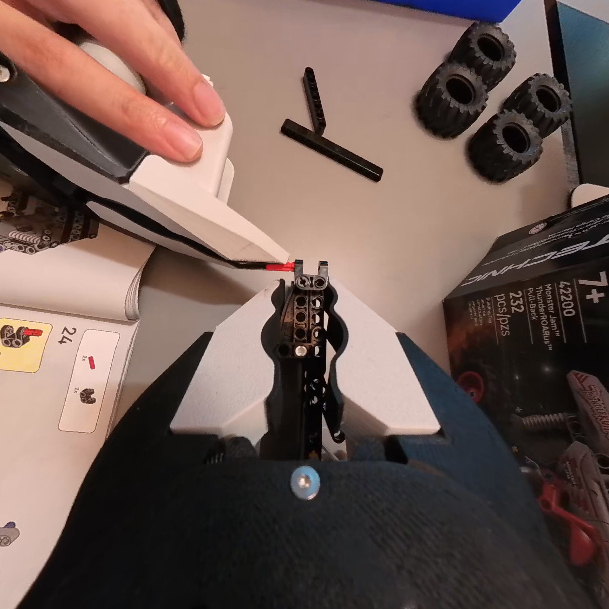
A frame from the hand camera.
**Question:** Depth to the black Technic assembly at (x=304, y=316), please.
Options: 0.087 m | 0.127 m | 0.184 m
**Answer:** 0.127 m

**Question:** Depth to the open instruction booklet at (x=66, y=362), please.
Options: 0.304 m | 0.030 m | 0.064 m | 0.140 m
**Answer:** 0.140 m

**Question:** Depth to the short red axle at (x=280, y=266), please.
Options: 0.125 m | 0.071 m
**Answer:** 0.125 m

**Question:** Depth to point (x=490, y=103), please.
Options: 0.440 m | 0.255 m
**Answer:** 0.255 m

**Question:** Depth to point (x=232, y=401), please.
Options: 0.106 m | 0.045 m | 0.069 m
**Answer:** 0.069 m

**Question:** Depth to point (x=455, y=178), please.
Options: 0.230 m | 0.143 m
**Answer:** 0.230 m

